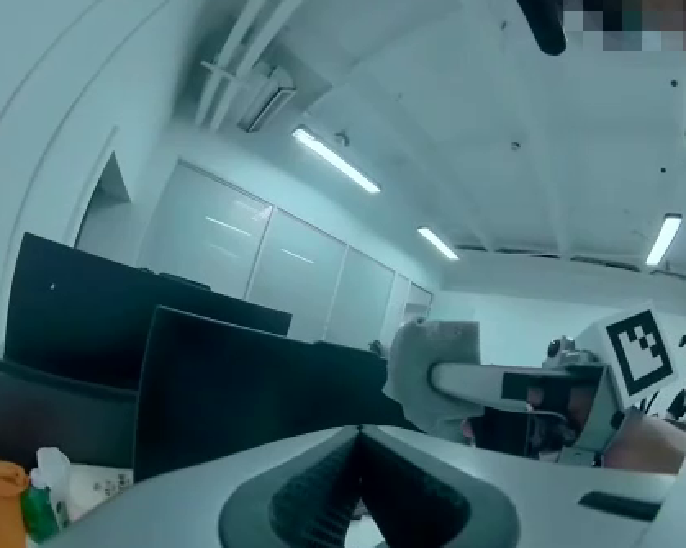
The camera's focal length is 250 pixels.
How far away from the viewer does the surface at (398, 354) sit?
About 8.5 inches from the camera.

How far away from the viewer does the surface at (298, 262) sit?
About 123.3 inches from the camera.

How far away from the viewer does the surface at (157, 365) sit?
About 9.1 inches from the camera.

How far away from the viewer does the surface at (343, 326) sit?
About 140.6 inches from the camera.

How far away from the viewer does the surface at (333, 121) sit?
About 115.9 inches from the camera.

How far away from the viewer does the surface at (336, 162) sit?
About 100.5 inches from the camera.

